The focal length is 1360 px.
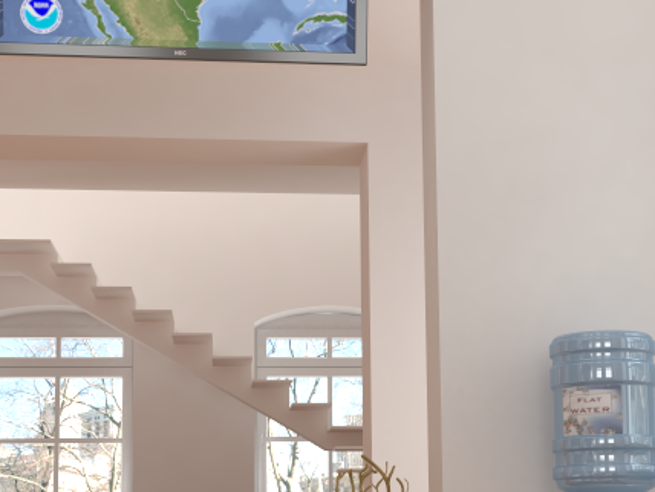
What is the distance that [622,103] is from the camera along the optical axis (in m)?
5.23

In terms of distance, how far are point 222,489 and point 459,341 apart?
21.2ft

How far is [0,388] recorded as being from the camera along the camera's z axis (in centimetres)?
1322

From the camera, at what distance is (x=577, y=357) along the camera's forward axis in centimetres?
462

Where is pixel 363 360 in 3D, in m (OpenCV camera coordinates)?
(0.21, 0.66, 7.83)

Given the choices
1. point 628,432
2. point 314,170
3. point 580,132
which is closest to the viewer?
point 628,432

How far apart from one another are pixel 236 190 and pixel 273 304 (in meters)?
1.46

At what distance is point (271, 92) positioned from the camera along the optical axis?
7.71 meters

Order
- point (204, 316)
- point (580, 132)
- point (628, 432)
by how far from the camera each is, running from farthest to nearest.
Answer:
1. point (204, 316)
2. point (580, 132)
3. point (628, 432)

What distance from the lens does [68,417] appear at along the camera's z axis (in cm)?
1321

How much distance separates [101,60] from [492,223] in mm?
3224

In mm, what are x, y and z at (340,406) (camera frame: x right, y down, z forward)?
(130, 1596, 13413)

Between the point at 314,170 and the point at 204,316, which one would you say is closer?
the point at 314,170

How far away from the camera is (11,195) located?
11490 millimetres

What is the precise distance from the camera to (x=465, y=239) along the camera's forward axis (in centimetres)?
507

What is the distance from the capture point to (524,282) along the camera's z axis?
5.05m

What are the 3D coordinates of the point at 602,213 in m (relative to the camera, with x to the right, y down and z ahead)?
(1.04, -0.12, 5.13)

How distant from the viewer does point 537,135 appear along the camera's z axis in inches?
204

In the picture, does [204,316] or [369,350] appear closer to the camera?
[369,350]

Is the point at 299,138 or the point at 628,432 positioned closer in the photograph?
the point at 628,432

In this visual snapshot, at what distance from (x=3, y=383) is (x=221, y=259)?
3064 mm

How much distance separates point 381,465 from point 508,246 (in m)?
2.56

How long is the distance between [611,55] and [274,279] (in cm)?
650
